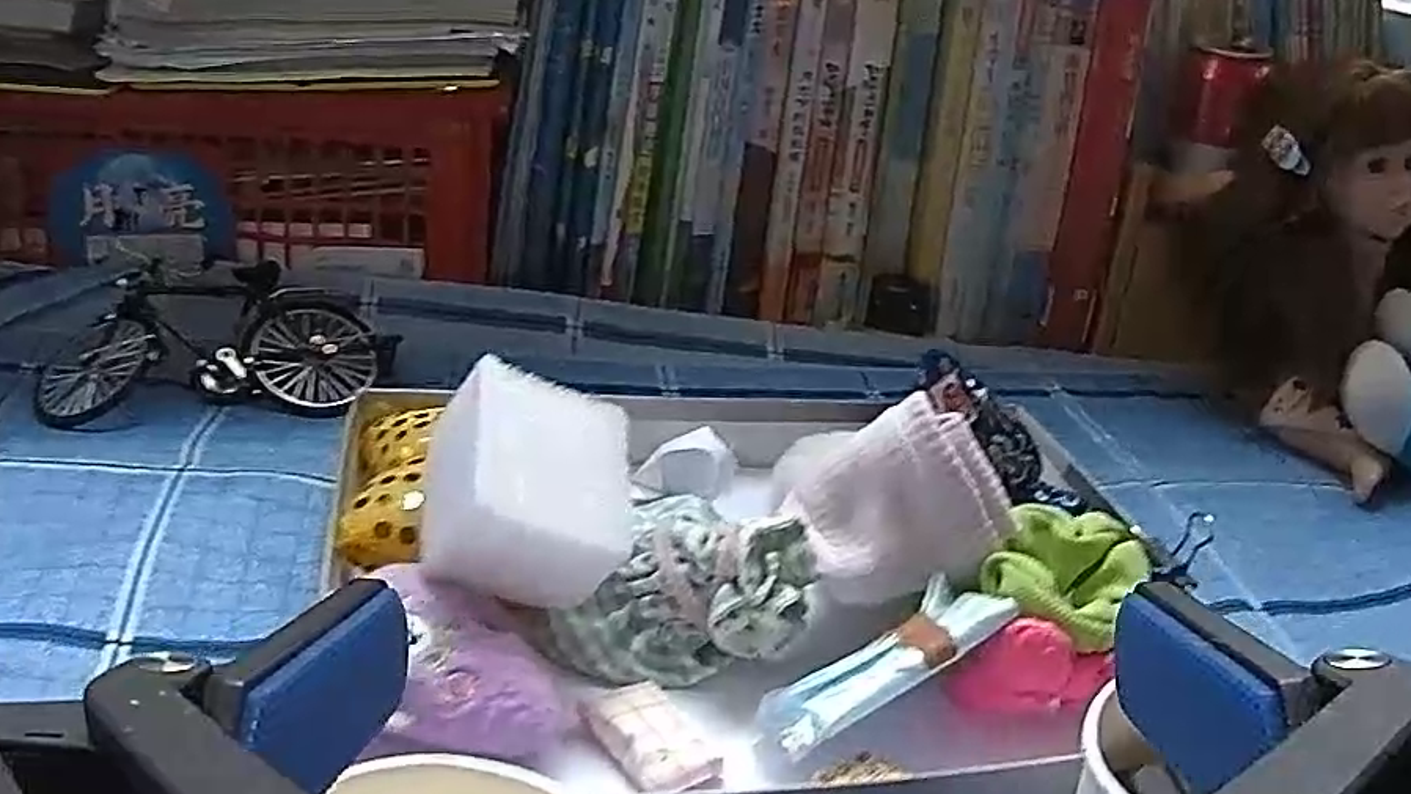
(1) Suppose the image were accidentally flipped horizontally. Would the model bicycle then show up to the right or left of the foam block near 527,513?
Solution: Right.
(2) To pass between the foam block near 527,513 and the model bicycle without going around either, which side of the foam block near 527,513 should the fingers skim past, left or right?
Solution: Left.
